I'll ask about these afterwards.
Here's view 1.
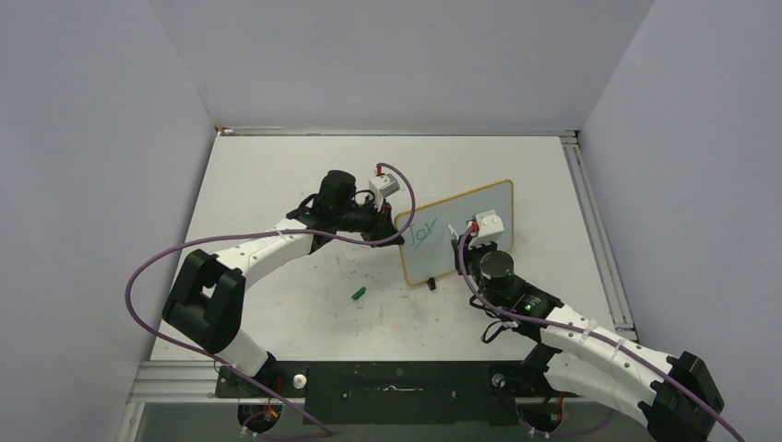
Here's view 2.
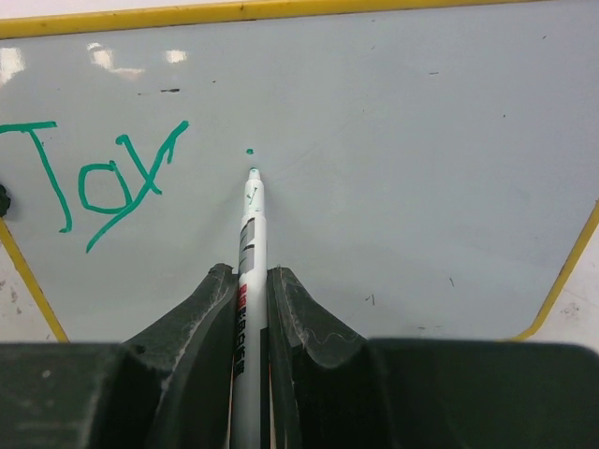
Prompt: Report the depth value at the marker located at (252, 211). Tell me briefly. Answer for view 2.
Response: About 154 mm from the camera.

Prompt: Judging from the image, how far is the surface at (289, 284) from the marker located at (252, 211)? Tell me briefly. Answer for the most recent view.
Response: Around 46 mm.

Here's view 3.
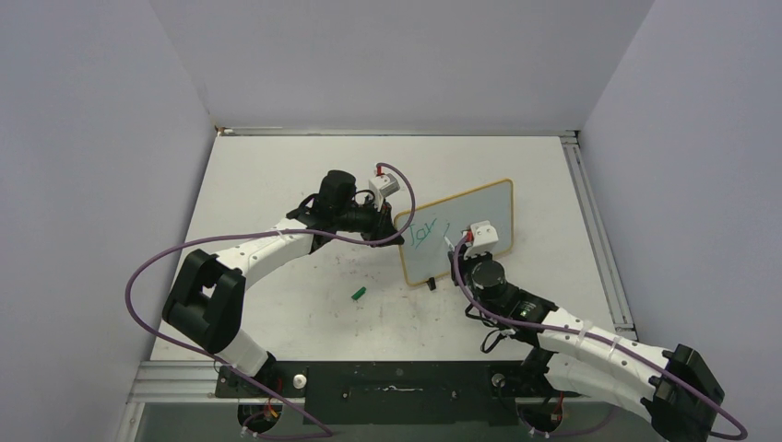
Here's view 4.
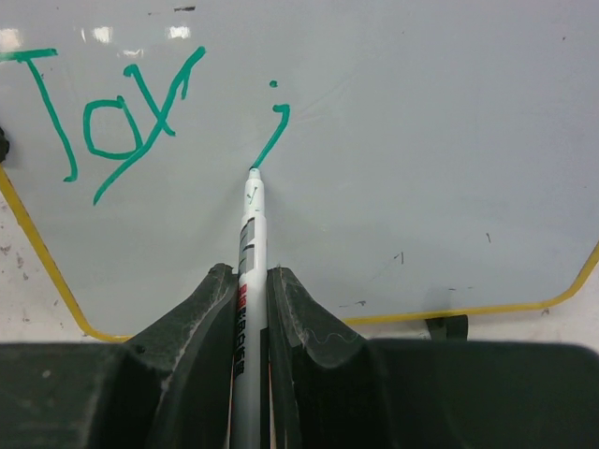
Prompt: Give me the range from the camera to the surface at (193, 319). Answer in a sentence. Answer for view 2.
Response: It's 88 mm away.

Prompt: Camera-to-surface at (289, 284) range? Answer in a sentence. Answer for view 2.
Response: I'd say 116 mm.

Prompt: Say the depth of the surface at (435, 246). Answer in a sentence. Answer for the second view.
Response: It's 214 mm away.

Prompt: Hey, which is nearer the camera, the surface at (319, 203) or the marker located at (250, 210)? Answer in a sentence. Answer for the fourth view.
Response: That would be the marker located at (250, 210).

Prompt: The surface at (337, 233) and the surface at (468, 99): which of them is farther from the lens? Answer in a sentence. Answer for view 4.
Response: The surface at (337, 233) is the farther one.

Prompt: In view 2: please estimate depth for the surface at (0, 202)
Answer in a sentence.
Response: That's 168 mm.

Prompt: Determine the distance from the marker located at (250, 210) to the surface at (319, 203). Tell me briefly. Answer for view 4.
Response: Estimated: 48 mm.

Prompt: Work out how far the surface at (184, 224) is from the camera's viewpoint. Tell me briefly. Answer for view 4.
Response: 193 mm or so.

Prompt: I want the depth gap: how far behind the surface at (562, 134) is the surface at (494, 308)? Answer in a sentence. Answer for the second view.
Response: It's 64 mm farther away.

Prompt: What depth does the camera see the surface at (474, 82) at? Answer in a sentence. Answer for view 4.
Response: The camera is 162 mm from the surface at (474, 82).

